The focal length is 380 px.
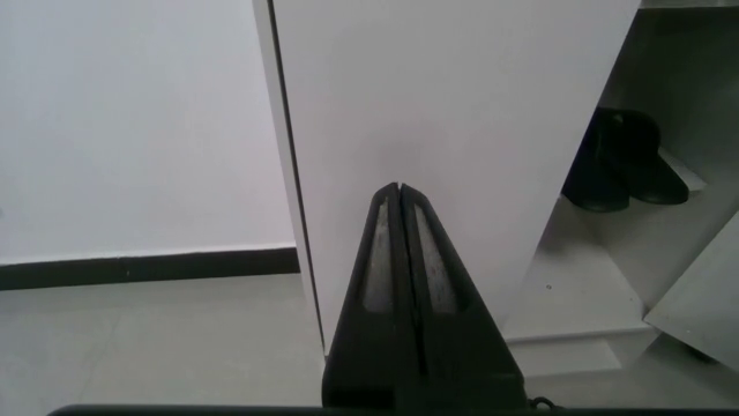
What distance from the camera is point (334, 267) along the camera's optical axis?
378 mm

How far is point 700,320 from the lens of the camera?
0.490 meters

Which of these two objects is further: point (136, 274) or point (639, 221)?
point (136, 274)

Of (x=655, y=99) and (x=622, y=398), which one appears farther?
(x=622, y=398)

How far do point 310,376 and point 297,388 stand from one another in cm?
2.8

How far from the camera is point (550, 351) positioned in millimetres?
649

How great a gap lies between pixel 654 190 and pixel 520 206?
198 millimetres

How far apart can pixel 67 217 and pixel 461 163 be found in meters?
0.688

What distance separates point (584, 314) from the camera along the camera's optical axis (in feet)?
1.851

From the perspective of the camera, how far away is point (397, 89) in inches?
10.39

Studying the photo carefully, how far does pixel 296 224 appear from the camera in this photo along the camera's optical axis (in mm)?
332

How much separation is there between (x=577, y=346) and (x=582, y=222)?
0.717 ft

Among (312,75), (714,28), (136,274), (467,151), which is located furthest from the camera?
(136,274)

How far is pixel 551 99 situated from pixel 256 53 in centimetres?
37.8

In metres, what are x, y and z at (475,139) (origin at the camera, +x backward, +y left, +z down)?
(-0.298, -0.084, -0.058)

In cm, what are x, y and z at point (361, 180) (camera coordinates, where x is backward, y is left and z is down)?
(-31.2, 0.5, -2.6)

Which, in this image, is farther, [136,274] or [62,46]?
[136,274]

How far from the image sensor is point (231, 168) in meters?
0.611

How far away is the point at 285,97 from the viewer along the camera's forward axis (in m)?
0.260

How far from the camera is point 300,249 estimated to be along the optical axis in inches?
13.93

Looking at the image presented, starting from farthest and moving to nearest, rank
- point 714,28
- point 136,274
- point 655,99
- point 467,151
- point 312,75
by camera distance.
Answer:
1. point 136,274
2. point 655,99
3. point 714,28
4. point 467,151
5. point 312,75

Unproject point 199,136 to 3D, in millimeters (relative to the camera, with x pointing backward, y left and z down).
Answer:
(-573, 255, -115)

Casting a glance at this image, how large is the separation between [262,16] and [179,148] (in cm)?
42.7
